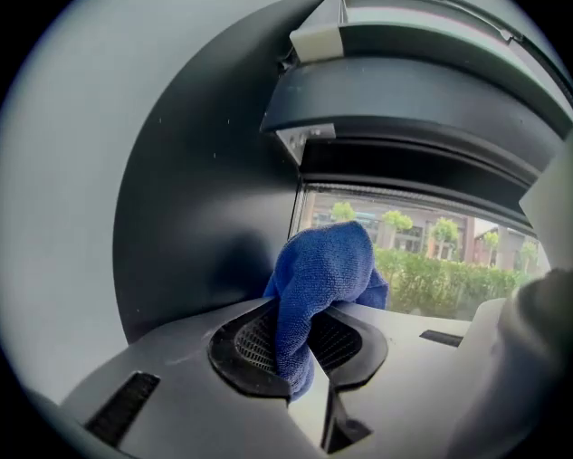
Operator: Where in the image can you see the cloth?
Robot: [319, 279]
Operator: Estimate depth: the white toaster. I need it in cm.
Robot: I can't find the white toaster in this picture.
Operator: Camera distance of the spot at [347, 234] in cm?
Robot: Approximately 6.8 cm.
